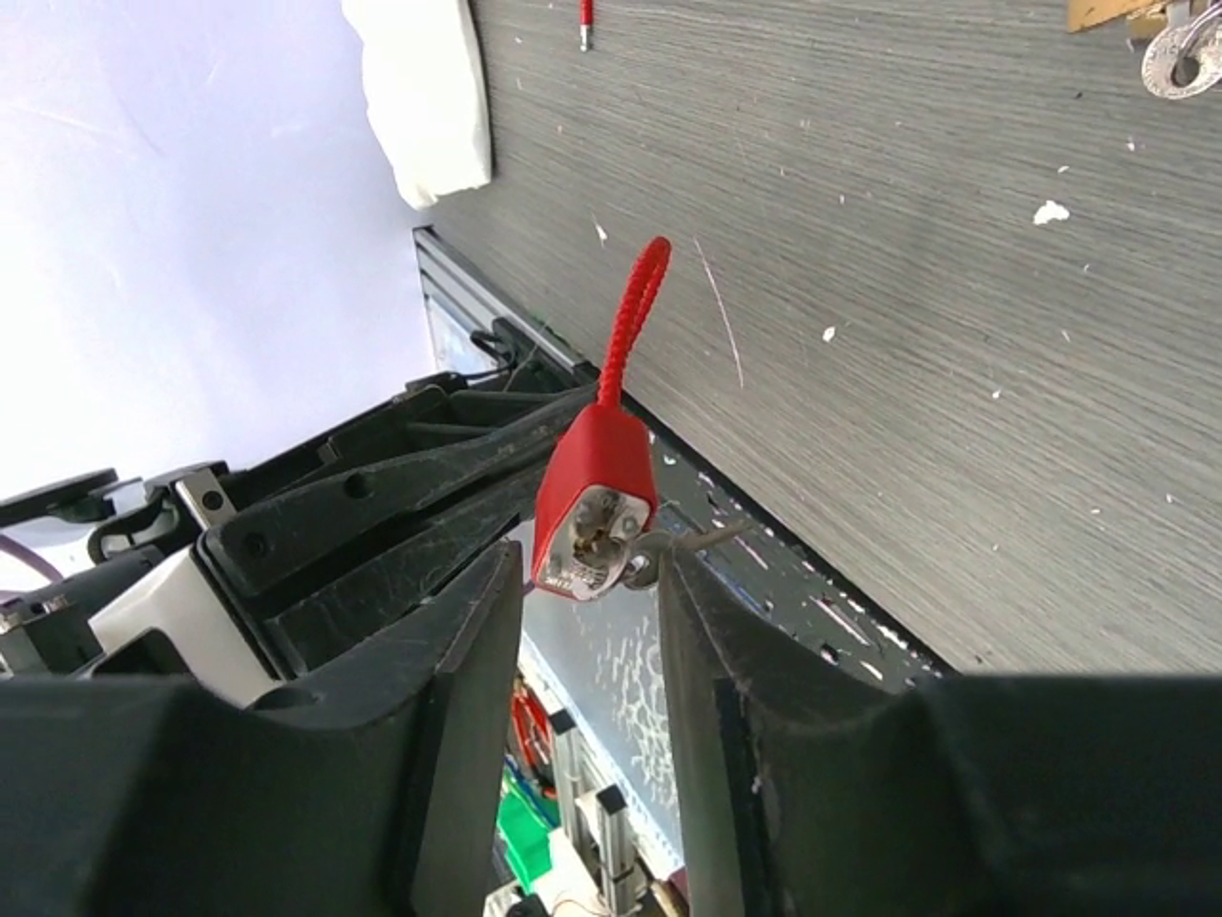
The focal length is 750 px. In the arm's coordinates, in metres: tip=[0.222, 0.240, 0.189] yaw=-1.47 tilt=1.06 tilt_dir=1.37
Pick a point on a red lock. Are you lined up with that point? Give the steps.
Red lock: at (596, 501)
Going straight down, the gripper lands at: (618, 545)
Gap right in the picture ≈ -0.006 m
Gap up in the picture ≈ 0.007 m
Picture right, in the arm's axes = (cos(yaw), sin(yaw)) = (cos(-1.47), sin(-1.47)) = (0.101, -0.995)
Picture up, in the arm's axes = (-sin(yaw), cos(yaw)) = (0.995, 0.101)
Move = gap right × picture right + gap up × picture up = -0.006 × (0.101, -0.995) + 0.007 × (0.995, 0.101) = (0.006, 0.007) m
Target = tip + move = (0.222, 0.240) + (0.006, 0.007) = (0.228, 0.247) m
Distance to move = √(0.006² + 0.007²) = 0.009 m
Lined up (within 0.02 m)? 0.009 < 0.02, so yes
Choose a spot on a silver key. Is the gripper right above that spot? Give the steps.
Silver key: at (1165, 52)
Going straight down, the gripper lands at: (618, 545)
Gap right in the picture ≈ -0.009 m (as if seen from straight overhead; perspective puts the point's pixel right of the landing spot)
Gap up in the picture ≈ 0.078 m
Picture right, in the arm's axes = (cos(yaw), sin(yaw)) = (cos(-1.47), sin(-1.47)) = (0.101, -0.995)
Picture up, in the arm's axes = (-sin(yaw), cos(yaw)) = (0.995, 0.101)
Move = gap right × picture right + gap up × picture up = -0.009 × (0.101, -0.995) + 0.078 × (0.995, 0.101) = (0.077, 0.017) m
Target = tip + move = (0.222, 0.240) + (0.077, 0.017) = (0.299, 0.257) m
Distance to move = √(0.077² + 0.017²) = 0.079 m
Lined up (within 0.02 m)? 0.079 ≥ 0.02, so no
